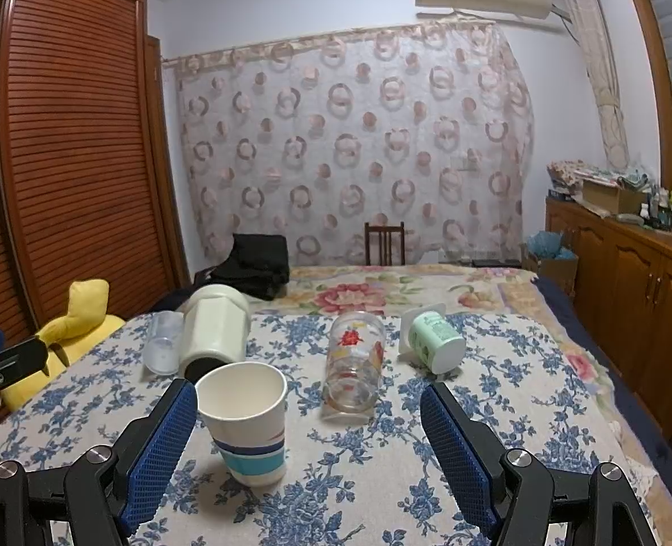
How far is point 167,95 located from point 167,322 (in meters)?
2.290

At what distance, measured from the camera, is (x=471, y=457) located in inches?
2.99

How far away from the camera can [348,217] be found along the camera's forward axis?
2.178 meters

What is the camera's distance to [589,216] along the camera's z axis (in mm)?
1451

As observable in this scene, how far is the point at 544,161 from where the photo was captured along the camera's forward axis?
187.6cm

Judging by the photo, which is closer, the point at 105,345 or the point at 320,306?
the point at 105,345

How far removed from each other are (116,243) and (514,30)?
247.2cm

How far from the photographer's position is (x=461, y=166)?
196.3cm

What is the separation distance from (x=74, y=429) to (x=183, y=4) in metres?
2.768

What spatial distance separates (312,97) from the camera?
196.3 cm

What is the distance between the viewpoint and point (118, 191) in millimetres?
1061

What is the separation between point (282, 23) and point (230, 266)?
5.430ft

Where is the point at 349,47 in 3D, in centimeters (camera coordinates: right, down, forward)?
(10.6, -138.3, 183.4)

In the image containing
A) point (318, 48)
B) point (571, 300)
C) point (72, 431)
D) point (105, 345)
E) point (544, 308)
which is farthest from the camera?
point (318, 48)

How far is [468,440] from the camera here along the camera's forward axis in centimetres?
8.2

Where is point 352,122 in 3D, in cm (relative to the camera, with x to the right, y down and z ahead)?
(11.1, -90.9, 199.2)

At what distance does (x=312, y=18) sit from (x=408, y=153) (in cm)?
107.8

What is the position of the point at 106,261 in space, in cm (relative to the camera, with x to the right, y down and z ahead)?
(-77.5, -4.7, 100.8)

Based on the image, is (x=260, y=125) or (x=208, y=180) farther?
(x=208, y=180)

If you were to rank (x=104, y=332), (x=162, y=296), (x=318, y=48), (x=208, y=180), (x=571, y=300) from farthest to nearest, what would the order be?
(x=208, y=180), (x=318, y=48), (x=571, y=300), (x=162, y=296), (x=104, y=332)

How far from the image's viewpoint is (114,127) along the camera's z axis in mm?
1010

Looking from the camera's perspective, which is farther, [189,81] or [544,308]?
[189,81]

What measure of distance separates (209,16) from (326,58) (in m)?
0.939
